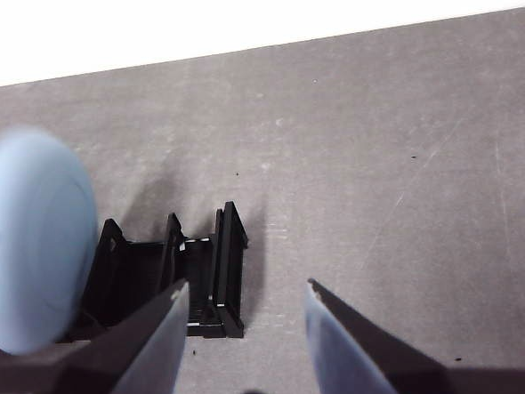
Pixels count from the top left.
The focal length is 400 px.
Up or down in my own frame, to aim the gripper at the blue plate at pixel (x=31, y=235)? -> down
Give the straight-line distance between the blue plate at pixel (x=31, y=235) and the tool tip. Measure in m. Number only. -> 0.238
